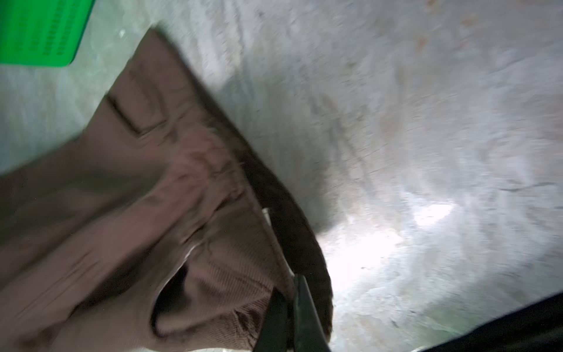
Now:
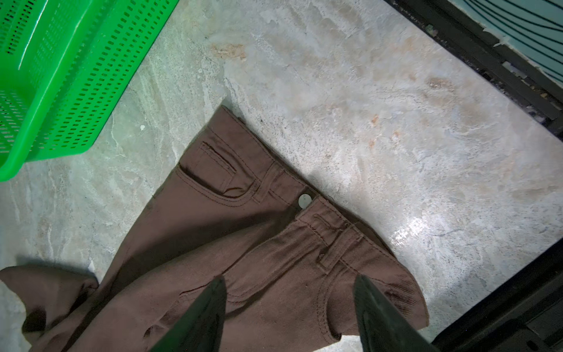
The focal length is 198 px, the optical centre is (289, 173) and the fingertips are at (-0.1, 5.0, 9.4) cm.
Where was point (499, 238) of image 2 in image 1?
out of view
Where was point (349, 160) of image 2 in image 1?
[382, 70]
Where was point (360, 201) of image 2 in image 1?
[391, 132]
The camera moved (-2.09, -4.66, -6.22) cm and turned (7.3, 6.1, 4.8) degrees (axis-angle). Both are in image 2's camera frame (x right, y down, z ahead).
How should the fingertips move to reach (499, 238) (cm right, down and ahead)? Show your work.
Match in image 1: out of view, so can't triangulate
Depth by eye ≈ 20.6 cm
Right of the camera ≈ 21.9 cm
Down from the camera ≈ 6.4 cm
Offset = (right, down, depth) - fingertips = (21.9, 6.4, 20.6) - (-0.1, 5.0, 9.4) = (22.0, 1.4, 11.2) cm
If I closed now, would that point be between the fingertips? no
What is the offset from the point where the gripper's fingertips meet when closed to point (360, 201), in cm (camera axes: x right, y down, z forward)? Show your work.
Match in image 1: (391, 132)
Lens distortion: small, but non-square pixels can throw off triangulation
Depth by eye ≈ 23.6 cm
Right of the camera ≈ 8.4 cm
Down from the camera ≈ 3.1 cm
Offset = (right, down, depth) - fingertips = (8.4, 3.1, 23.6) - (-0.1, 5.0, 9.4) = (8.5, -1.9, 14.2) cm
If I closed now, would that point be between the fingertips? no
